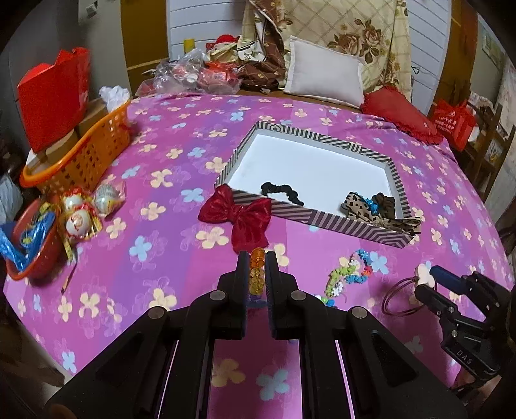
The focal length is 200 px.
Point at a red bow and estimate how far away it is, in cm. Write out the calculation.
Pixel: (250, 220)
Endpoints: (200, 208), (265, 229)
Size in pixels = √((265 − 200)² + (229 − 208)²) = 68 px
True size ≈ 9.9 cm
Distance = focal length × true size / size in pixels = 200 × 9.9 / 68 = 29.1 cm
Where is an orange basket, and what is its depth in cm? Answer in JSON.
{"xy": [104, 141], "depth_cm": 33.7}
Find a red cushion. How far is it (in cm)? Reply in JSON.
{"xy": [387, 103], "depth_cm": 65.6}
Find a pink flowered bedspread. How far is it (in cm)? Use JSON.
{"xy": [153, 255], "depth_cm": 24.8}
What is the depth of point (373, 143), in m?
0.485
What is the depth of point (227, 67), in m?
0.748
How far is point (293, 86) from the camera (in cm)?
78.0
